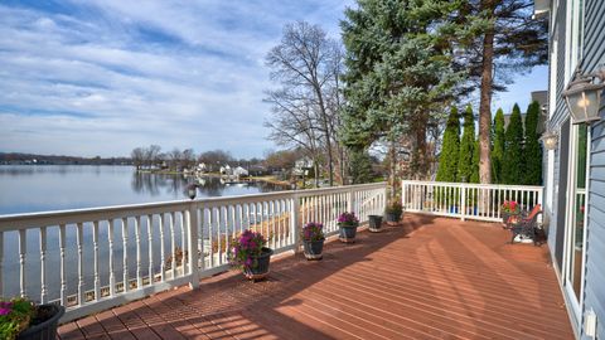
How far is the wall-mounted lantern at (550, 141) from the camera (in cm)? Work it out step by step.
Endpoints: (549, 131), (549, 150)
Physical size ≈ 29.1 cm
Apparent size = 150 − 131 = 19 px
Focal length ≈ 310 px
Distance from the camera = focal length × physical size ÷ apparent size = 310 × 29.1 ÷ 19 = 474.8 cm
